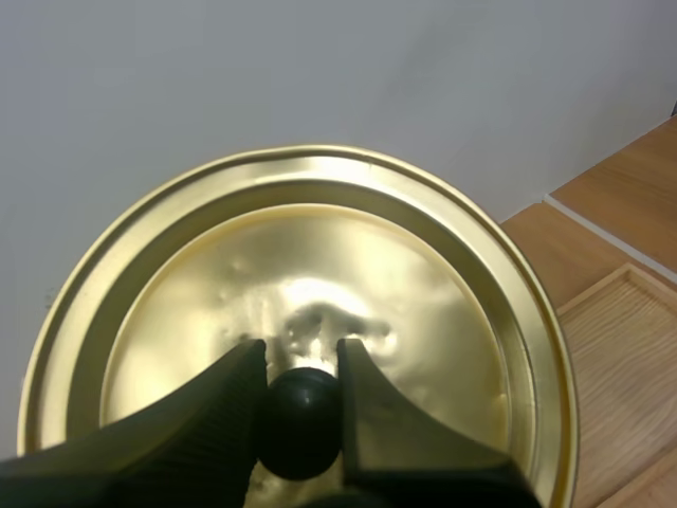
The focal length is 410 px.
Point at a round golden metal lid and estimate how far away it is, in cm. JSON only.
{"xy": [297, 248], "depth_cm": 14.3}
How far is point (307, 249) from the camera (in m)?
0.143
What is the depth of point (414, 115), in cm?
38.5
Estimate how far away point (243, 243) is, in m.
0.143
